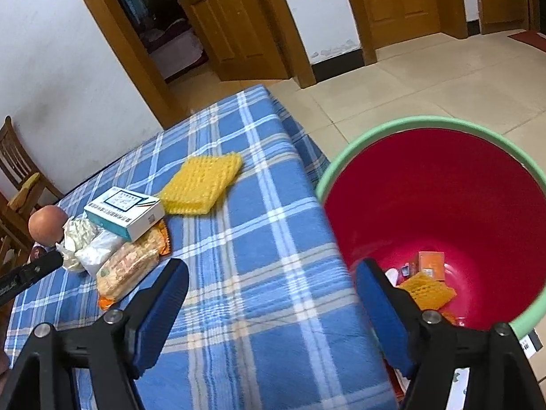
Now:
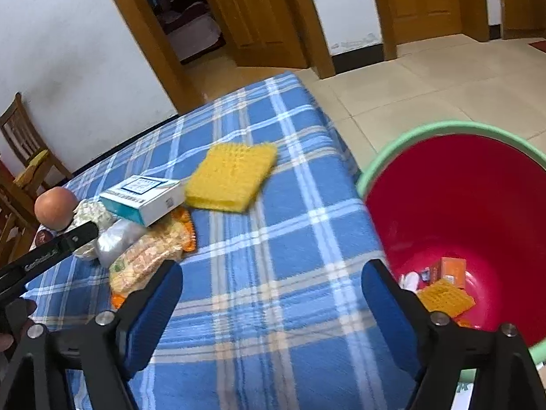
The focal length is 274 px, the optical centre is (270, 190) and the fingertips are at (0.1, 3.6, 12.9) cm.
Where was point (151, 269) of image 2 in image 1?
[133, 272]
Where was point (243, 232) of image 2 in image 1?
[211, 235]
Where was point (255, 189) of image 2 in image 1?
[221, 195]
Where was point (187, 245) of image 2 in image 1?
[162, 249]
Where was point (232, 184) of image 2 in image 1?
[201, 191]
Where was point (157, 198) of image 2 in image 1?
[141, 216]
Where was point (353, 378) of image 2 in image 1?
[308, 361]
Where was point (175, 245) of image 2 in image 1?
[152, 249]
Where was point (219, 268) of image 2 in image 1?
[190, 267]
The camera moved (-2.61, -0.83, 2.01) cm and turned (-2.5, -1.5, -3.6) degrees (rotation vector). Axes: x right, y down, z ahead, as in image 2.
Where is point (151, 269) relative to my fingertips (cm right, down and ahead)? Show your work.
Match in image 1: (133, 272)
Lens distortion: too large to triangulate
Depth ≈ 20.5 cm
Right of the camera ≈ -9.8 cm
Down from the camera ≈ 6.5 cm
From the fingertips = (right, down, depth) - fingertips = (-9.8, 6.5, 20.5) - (0.1, 3.6, 12.9) = (-9.9, 2.9, 7.6) cm
Between the fingers? no
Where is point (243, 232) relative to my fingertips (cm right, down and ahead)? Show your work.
Match in image 1: (211, 235)
Lens distortion: small
Without the rotation = (211, 235) rotated by (2.5, 1.5, 3.6) degrees = (216, 219)
Disparity in x = 216 - 243 = -27 px
Pixels from centre = 216 - 270 = -54 px
Depth = (focal length · move right - pixels from centre · move ahead) / disparity = (274 · (-2.61) - (-54) · 2.01) / (-27) = (-715.14 - (-108.54)) / (-27) = -606.6 / (-27) = 22.5 cm
Right of the camera = (x - centre x) · depth / focal length = (243 - 270) · 22.5 / 274 = -2.2 cm
Down from the camera = (y - centre y) · depth / focal length = (232 - 190) · 22.5 / 274 = 3.4 cm
From the fingertips = (right, down, depth) - fingertips = (-2.2, 3.4, 22.5) - (0.1, 3.6, 12.9) = (-2.3, -0.2, 9.6) cm
Between the fingers? no
